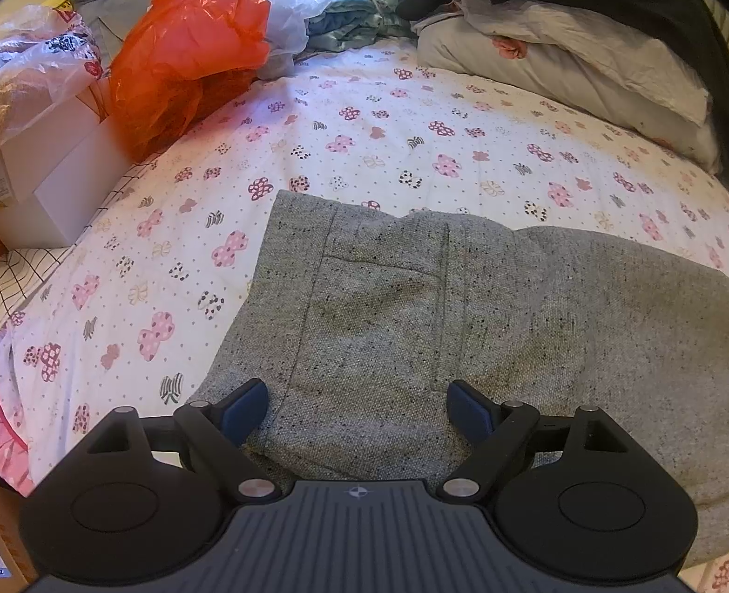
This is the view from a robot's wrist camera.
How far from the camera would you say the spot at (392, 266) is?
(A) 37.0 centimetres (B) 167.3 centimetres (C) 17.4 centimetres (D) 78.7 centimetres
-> C
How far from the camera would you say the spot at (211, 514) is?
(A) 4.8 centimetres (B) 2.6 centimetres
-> A
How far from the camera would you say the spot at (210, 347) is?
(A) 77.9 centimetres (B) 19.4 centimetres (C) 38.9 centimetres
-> B
